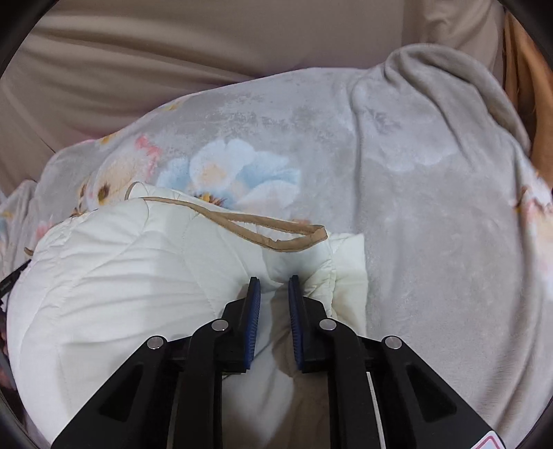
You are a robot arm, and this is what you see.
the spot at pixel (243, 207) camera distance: 189 millimetres.
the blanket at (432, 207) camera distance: 159 millimetres.
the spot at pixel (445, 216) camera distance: 153 millimetres.
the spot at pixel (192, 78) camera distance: 328 millimetres.
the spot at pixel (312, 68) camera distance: 328 millimetres.
